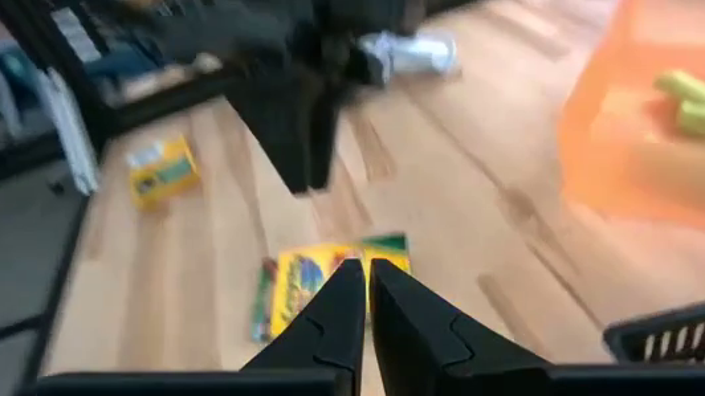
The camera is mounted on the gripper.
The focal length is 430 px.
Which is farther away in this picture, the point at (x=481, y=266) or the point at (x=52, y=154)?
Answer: the point at (x=52, y=154)
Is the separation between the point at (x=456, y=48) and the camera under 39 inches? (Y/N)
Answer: Y
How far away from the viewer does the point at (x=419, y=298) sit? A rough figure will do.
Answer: 3 inches
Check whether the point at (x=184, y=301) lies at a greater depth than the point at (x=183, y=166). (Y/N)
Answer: N
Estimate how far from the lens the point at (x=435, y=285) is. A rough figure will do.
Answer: 11 inches
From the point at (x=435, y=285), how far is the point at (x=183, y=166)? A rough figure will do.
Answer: 12 inches
